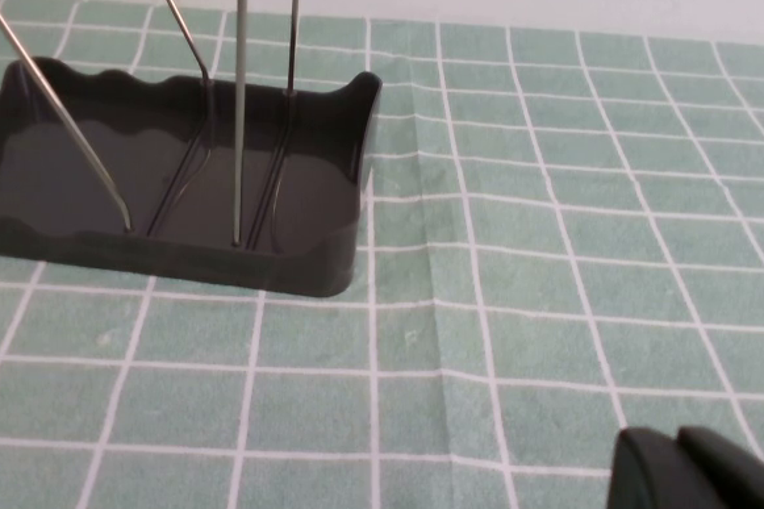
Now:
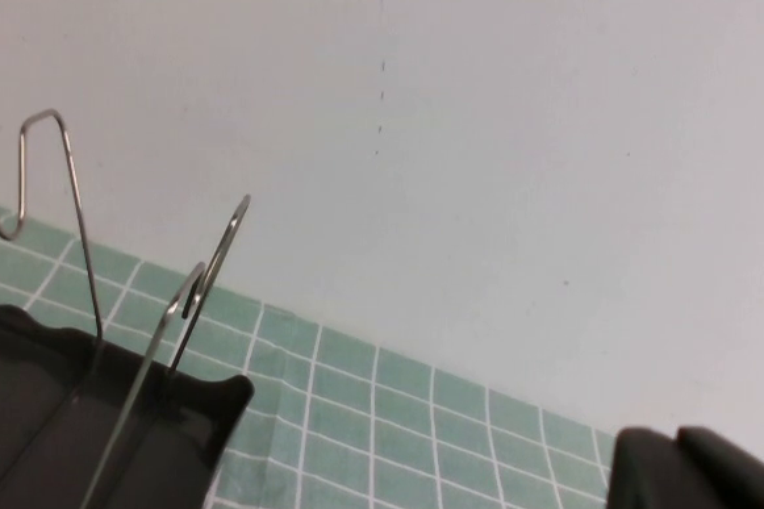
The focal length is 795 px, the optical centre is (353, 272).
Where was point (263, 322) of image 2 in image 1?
[373, 36]
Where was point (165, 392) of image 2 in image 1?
[289, 118]
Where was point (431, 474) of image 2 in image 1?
[603, 130]
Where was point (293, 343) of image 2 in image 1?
[412, 48]
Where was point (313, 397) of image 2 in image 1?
[449, 92]
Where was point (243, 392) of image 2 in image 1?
[371, 87]
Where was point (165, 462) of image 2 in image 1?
[312, 178]
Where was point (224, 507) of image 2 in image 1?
[385, 203]
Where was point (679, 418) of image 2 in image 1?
out of view
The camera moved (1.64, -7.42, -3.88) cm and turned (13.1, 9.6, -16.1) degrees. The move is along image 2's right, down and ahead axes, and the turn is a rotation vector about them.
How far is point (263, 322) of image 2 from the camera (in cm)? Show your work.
In image 1: (373, 36)
Lens distortion: small
Corrected for the turn = (373, 36) rotated by (-13.1, -9.6, 16.1) degrees = (280, 218)
Parallax in y = 218 − 322 = -104 px
Pixels from centre = 218 − 272 = -54 px
Depth = (focal length × move down − pixels from centre × move ahead) / parallax = (795 × (-7.42) − (-54) × (-3.88)) / (-104) = (-5898.9 − 209.52) / (-104) = -6108.42 / (-104) = 58.7 cm
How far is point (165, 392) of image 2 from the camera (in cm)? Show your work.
In image 1: (289, 118)
Lens distortion: small
Corrected for the turn = (289, 118) rotated by (-13.1, -9.6, 16.1) degrees = (176, 268)
Parallax in y = 268 − 392 = -124 px
Pixels from centre = 268 − 272 = -4 px
Depth = (focal length × move down − pixels from centre × move ahead) / parallax = (795 × (-7.42) − (-4) × (-3.88)) / (-124) = (-5898.9 − 15.52) / (-124) = -5914.42 / (-124) = 47.7 cm
